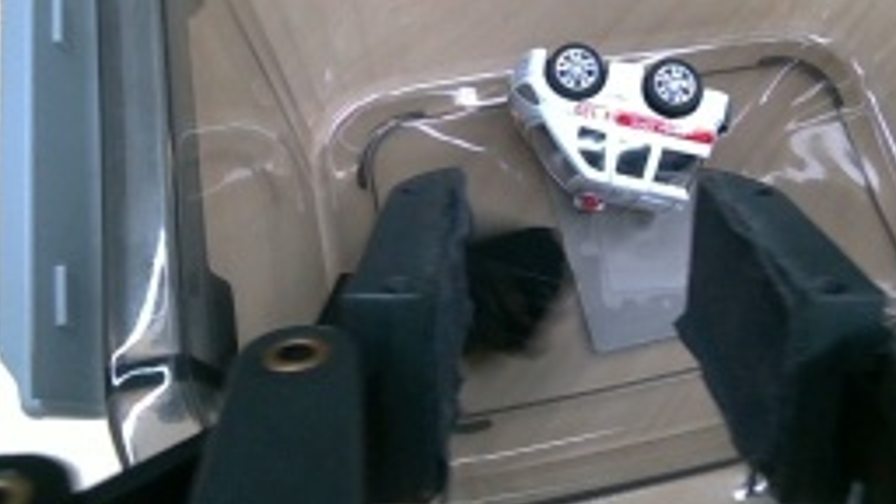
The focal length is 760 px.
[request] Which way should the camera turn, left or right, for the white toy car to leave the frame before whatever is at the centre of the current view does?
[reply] left
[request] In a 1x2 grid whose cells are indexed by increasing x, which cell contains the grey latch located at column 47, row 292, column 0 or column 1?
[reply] column 0
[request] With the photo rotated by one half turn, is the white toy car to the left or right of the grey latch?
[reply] left
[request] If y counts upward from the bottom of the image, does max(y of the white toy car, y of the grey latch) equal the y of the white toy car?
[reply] yes
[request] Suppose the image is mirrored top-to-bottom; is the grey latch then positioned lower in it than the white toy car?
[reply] no
